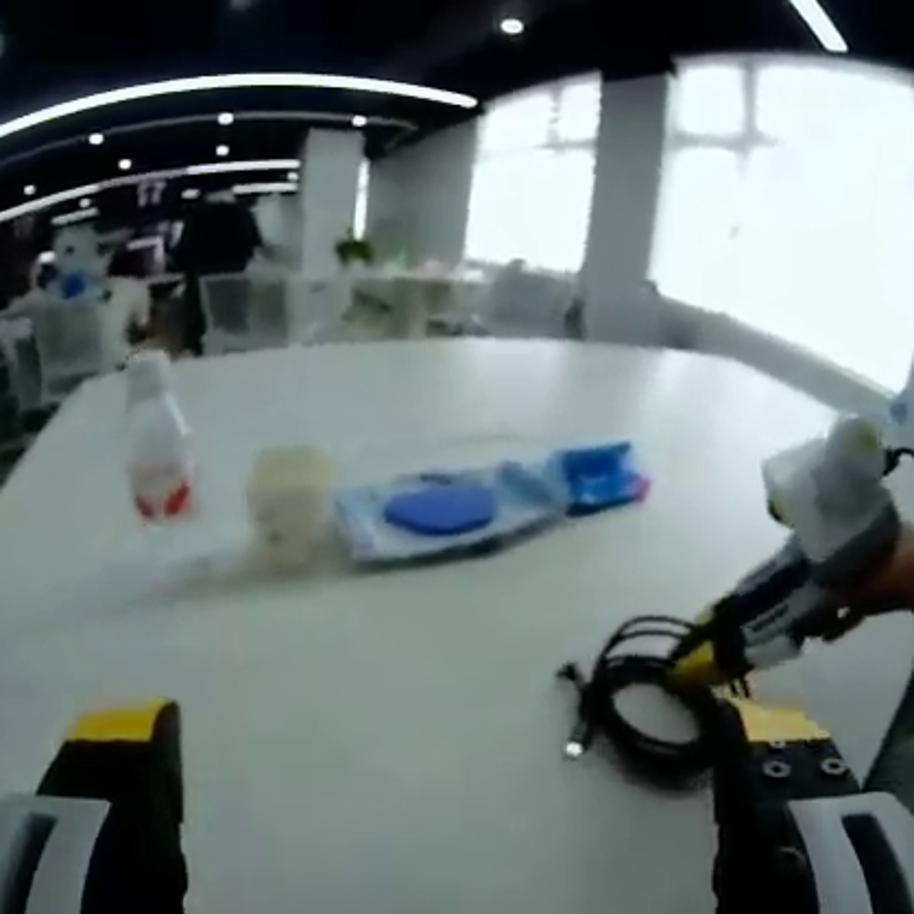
- If you're looking at the plastic bottle at pixel (158, 448) in the image and want to look at the blue disc at pixel (439, 511) next, which way do you shift your gaze, right or left?
[a] right [b] left
- [a] right
- If you cut out the plastic bottle at pixel (158, 448) and the blue disc at pixel (439, 511) and pasted them in a row reversing their left-to-right order, which would be leftmost, the blue disc at pixel (439, 511) or the plastic bottle at pixel (158, 448)?
[a] the blue disc [b] the plastic bottle
- [a] the blue disc
